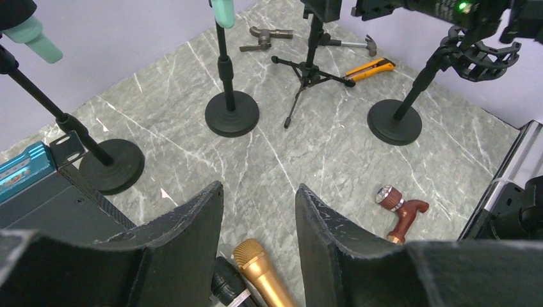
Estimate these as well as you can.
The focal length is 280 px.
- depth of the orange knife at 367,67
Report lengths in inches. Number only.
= 25.2
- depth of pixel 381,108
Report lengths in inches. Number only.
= 22.6
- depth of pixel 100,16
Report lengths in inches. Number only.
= 19.7
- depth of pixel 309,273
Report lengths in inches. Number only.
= 3.9
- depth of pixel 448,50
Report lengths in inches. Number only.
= 16.2
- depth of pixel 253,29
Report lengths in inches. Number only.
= 26.8
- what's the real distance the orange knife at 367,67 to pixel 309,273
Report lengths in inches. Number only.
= 24.8
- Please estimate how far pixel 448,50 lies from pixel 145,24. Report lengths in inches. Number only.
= 22.2
